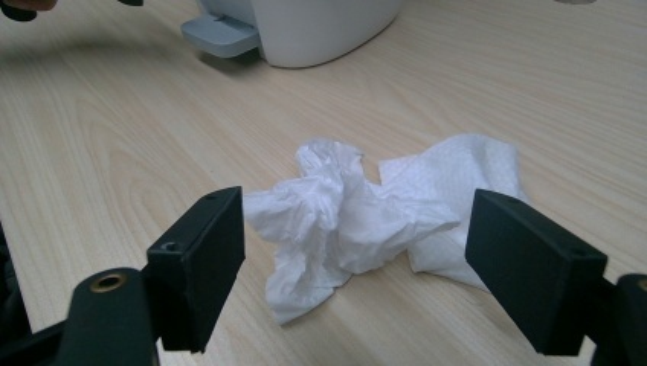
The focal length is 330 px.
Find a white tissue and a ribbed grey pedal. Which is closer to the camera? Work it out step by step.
White tissue: pixel (342, 221), depth ≈ 13.6 cm
Ribbed grey pedal: pixel (225, 37), depth ≈ 25.7 cm
Compare the depths: 13.6 < 25.7
Answer: white tissue
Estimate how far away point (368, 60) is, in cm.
28.2
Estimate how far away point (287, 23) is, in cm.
24.5
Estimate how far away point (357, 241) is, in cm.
13.9
